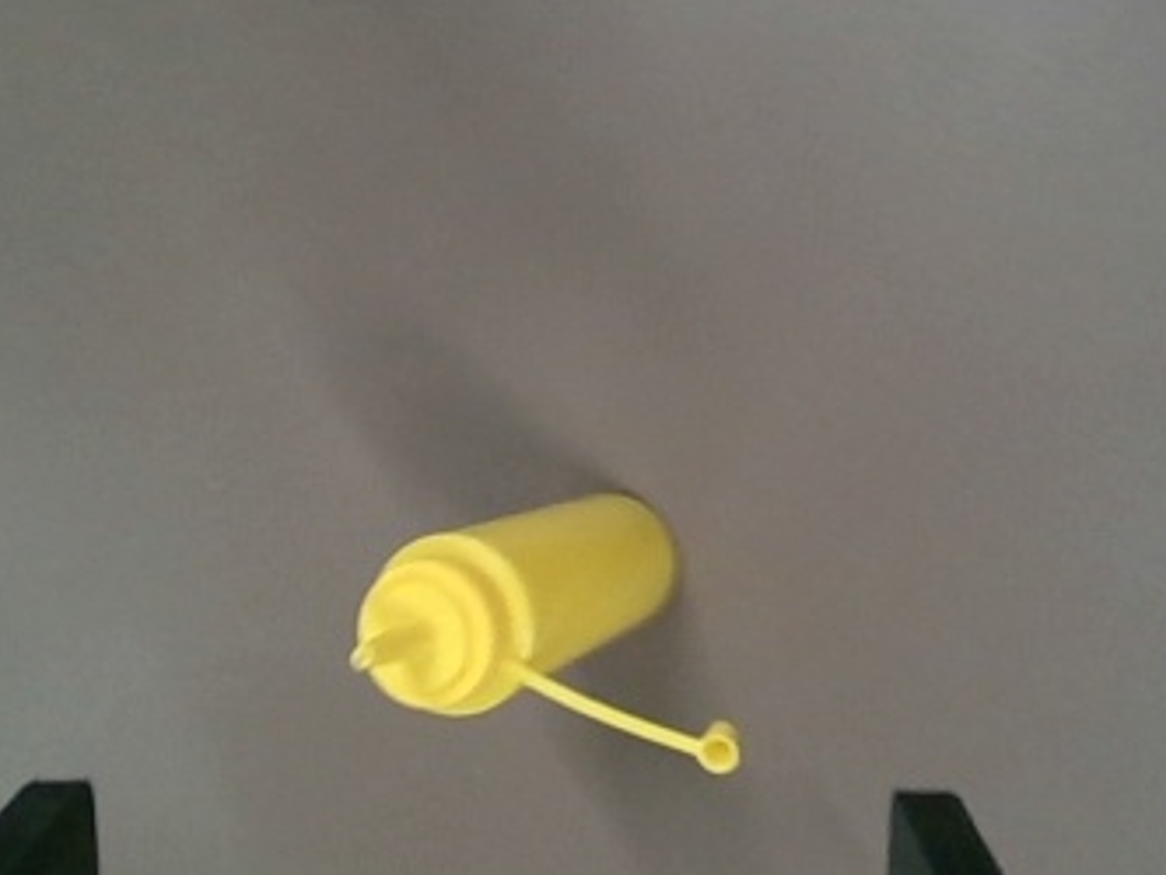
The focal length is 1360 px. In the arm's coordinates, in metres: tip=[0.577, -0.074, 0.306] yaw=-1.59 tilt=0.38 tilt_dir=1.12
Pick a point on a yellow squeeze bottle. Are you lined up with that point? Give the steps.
Yellow squeeze bottle: at (481, 610)
Going straight down, the gripper lands at: (872, 538)
Offset right in the picture ~ -0.084 m
Offset up in the picture ~ -0.007 m
Picture right, in the arm's axes = (cos(yaw), sin(yaw)) = (cos(-1.59), sin(-1.59)) = (-0.019, -1.000)
Picture up, in the arm's axes = (-sin(yaw), cos(yaw)) = (1.000, -0.019)
Move = offset right * picture right + offset up * picture up = -0.084 * (-0.019, -1.000) + (-0.007) * (1.000, -0.019) = (-0.005, 0.084) m
New position = tip + move = (0.577, -0.074) + (-0.005, 0.084) = (0.572, 0.010) m
Distance to move = sqrt((-0.005)**2 + 0.084**2) = 0.084 m
Lined up (within 0.02 m)? 0.084 >= 0.02, so no
